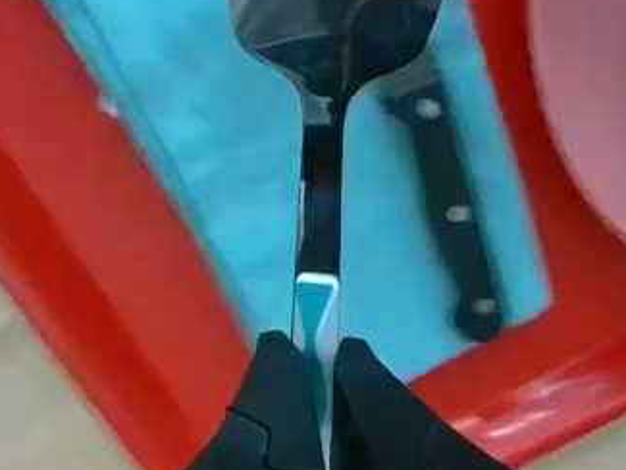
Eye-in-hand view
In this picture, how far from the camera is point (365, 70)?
~10.5 centimeters

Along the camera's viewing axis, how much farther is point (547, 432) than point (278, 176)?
~4.8 centimeters

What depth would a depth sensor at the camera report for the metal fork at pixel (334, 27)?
~10.4 centimeters

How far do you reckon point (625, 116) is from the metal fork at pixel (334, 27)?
~17.0 centimeters

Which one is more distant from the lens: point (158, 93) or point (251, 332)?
point (251, 332)

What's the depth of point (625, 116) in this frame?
~23.3 centimeters

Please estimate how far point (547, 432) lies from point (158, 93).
~20.7 centimeters

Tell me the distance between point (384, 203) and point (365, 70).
~12.5 centimeters

